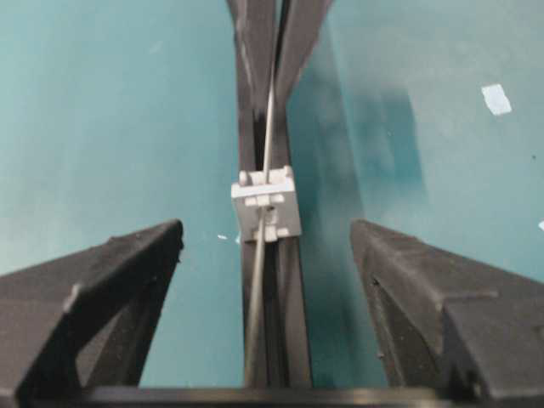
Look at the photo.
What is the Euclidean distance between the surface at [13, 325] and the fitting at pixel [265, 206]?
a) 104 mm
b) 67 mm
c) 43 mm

a

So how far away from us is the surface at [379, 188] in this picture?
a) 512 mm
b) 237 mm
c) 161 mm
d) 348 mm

b

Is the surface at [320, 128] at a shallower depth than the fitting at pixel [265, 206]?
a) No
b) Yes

a

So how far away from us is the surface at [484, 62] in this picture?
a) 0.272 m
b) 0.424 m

a

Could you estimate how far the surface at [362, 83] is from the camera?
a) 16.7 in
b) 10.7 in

b

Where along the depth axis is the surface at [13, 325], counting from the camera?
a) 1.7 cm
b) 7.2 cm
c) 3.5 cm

b

